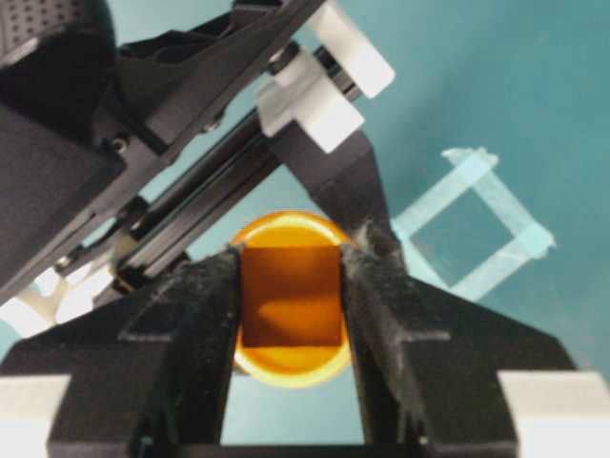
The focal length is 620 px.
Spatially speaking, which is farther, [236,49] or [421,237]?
[421,237]

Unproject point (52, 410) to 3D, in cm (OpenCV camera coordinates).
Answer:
(-3.1, 2.2, 7.8)

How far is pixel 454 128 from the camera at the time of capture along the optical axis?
0.281m

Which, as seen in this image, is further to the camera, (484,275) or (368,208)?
(484,275)

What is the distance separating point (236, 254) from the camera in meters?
0.151

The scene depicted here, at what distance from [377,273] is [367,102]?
183 millimetres

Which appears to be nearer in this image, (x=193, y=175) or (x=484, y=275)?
(x=193, y=175)

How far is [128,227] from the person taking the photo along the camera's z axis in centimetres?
20.1

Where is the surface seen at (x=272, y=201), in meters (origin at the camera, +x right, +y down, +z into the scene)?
(-0.015, -0.019, 0.315)

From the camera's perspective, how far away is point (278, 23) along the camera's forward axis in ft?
0.484

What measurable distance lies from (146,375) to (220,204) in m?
0.104

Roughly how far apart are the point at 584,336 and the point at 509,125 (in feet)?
0.314

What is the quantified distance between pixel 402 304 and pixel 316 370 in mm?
85

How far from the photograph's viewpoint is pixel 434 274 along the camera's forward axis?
0.282 m

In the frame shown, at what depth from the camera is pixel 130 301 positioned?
0.361ft

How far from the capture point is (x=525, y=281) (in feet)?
0.878

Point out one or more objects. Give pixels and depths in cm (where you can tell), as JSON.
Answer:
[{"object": "block", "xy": [291, 296]}, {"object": "pale blue tape square", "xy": [471, 223], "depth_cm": 27.6}]

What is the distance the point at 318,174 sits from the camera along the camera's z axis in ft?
0.560
